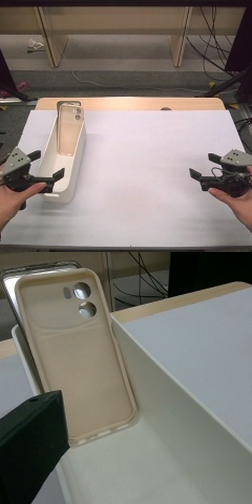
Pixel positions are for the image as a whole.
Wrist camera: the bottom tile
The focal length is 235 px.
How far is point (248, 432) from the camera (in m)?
0.257
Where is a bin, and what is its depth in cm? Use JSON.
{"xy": [192, 414], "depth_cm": 17.2}
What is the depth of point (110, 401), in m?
0.253
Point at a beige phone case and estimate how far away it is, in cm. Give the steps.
Position in the image: (79, 353)
Endpoints: (45, 265), (103, 435)
Size in the image = √((103 - 45)² + (435 - 265)²) = 180 px
Physical size ≈ 18.6 cm
Depth = focal length × physical size / size in the image = 235 × 18.6 / 180 = 24.3 cm
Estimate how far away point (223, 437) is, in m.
0.150
